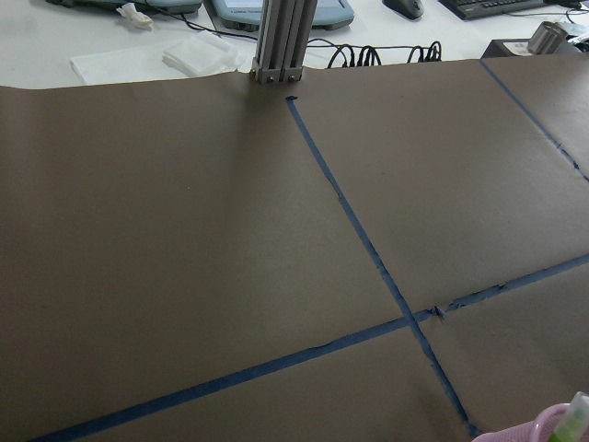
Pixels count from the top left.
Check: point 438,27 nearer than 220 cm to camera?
Yes
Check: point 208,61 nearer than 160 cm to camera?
Yes
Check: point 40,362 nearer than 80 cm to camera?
Yes
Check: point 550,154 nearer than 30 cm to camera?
No
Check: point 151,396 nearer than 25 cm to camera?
No
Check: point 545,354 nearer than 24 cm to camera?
No
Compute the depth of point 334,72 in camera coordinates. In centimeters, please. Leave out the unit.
66
